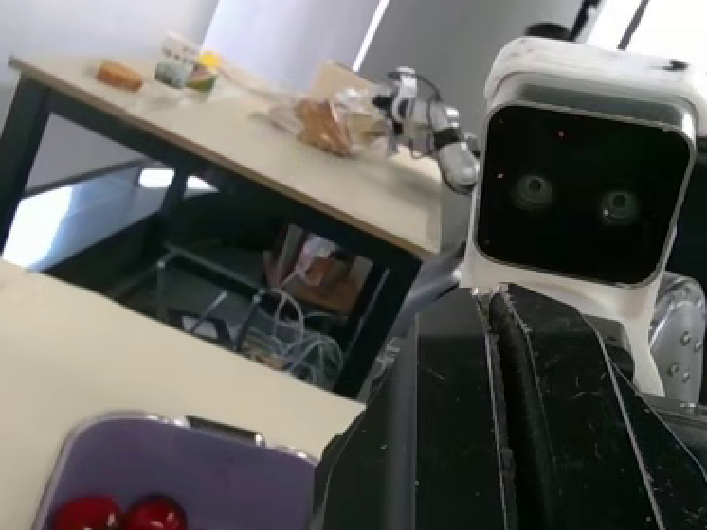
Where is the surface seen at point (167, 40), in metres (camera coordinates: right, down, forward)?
(-0.348, -0.424, 1.426)

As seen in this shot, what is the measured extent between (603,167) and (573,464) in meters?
0.097

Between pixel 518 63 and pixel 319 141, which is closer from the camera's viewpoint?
pixel 518 63

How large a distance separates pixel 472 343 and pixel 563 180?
85 mm

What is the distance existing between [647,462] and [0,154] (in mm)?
1292

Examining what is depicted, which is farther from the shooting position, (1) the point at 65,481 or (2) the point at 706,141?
(1) the point at 65,481

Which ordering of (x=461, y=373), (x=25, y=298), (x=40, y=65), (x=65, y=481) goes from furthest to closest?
1. (x=40, y=65)
2. (x=25, y=298)
3. (x=65, y=481)
4. (x=461, y=373)

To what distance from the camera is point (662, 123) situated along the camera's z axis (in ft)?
0.450

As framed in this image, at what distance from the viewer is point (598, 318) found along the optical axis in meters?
0.163

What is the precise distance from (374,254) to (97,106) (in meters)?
0.488

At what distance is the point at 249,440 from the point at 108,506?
2.90 inches

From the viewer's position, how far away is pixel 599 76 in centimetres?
14.2

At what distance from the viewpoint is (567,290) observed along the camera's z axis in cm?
16.3

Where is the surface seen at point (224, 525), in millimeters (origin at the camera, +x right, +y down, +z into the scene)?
(-68, 138, 401)

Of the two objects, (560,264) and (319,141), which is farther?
(319,141)

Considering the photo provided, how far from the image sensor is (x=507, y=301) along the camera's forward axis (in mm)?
84

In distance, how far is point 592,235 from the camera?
154mm

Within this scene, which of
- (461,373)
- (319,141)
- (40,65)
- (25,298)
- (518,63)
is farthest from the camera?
(319,141)

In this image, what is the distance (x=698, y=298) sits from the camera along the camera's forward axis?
261 millimetres

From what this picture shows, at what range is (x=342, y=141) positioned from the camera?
62.45 inches

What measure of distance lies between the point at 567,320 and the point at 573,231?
0.082m

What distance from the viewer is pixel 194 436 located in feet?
1.275

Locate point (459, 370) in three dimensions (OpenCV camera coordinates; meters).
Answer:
(0.010, 0.010, 0.070)
